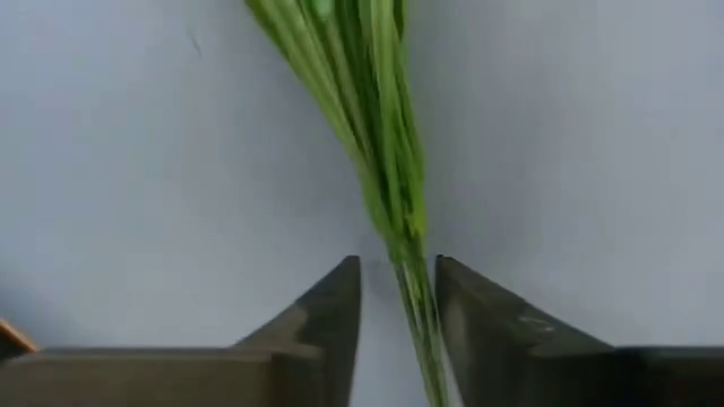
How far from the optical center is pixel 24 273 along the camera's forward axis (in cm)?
13.2

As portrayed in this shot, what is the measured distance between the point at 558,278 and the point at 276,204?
0.09m

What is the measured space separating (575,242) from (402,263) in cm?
5.2

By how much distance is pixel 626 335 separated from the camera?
0.388ft

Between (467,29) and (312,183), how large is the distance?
0.06 metres

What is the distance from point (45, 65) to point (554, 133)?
5.46 inches

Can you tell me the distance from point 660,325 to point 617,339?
0.043 ft

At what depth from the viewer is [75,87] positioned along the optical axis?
101mm

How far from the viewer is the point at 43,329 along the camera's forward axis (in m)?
0.14

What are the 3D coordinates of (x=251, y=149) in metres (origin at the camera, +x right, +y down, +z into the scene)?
(-0.033, -0.016, 0.105)

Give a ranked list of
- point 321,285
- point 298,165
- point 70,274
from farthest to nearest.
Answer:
point 70,274 → point 298,165 → point 321,285

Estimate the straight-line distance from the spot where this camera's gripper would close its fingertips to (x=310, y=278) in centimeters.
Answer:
3.2

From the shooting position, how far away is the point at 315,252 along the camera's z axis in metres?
0.12

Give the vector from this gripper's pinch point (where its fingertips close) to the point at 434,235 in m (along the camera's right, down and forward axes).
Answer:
(0.011, -0.010, 0.002)

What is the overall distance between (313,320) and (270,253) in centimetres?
5.8

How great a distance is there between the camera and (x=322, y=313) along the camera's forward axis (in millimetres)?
69

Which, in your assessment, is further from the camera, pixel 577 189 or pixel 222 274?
pixel 222 274

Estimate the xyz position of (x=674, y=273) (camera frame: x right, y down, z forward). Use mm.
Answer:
(93, 20, 109)

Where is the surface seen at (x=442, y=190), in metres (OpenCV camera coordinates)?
(0.022, -0.005, 0.105)

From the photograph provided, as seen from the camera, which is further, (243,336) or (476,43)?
(243,336)

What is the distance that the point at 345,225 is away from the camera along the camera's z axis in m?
0.11

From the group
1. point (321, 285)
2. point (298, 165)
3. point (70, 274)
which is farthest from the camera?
point (70, 274)

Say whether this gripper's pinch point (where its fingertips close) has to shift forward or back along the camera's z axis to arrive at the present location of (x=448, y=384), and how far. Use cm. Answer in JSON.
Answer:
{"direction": "forward", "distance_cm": 2.6}

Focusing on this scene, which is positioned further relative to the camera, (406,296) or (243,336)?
(243,336)

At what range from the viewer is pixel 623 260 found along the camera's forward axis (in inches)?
4.30

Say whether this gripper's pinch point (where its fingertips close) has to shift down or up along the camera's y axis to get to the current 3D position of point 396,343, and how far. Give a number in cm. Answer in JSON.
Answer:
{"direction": "down", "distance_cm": 3.0}

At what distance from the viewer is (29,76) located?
0.10 metres
